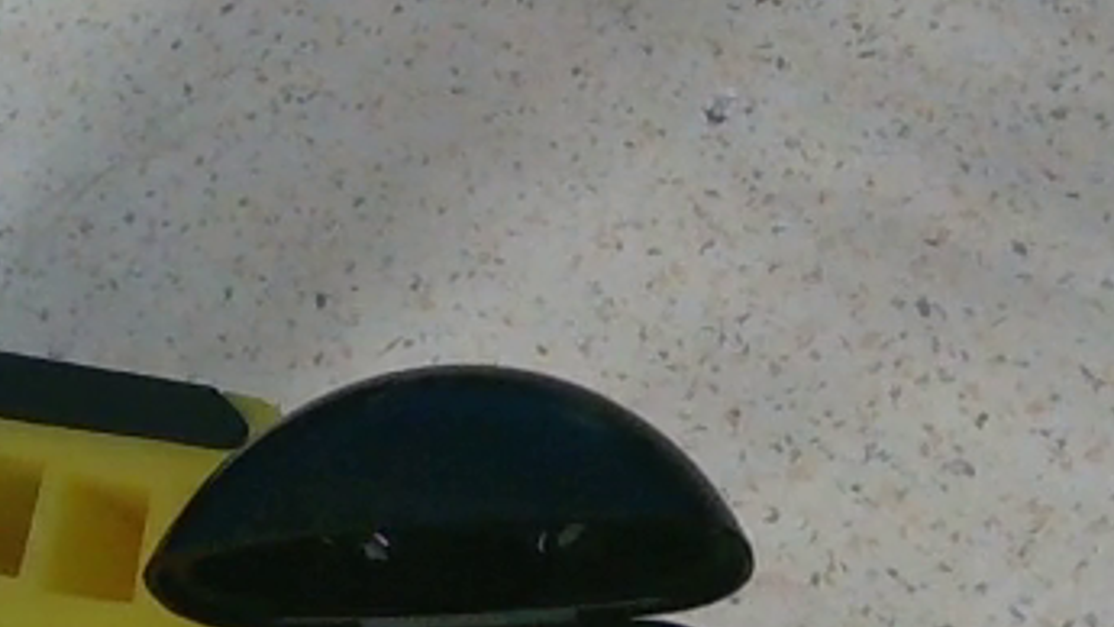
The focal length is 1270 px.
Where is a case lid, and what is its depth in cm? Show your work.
Pixel: (440, 492)
Endpoints: (185, 509), (707, 484)
Span in pixels = √((707 - 185)² + (509 - 484)²) = 523 px
Physical span ≈ 4.0 cm
Distance from the camera = focal length × physical span / span in pixels = 1270 × 4.0 / 523 = 9.7 cm
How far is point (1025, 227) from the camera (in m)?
0.300
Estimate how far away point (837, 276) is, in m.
0.308
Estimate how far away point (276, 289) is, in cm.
34.5
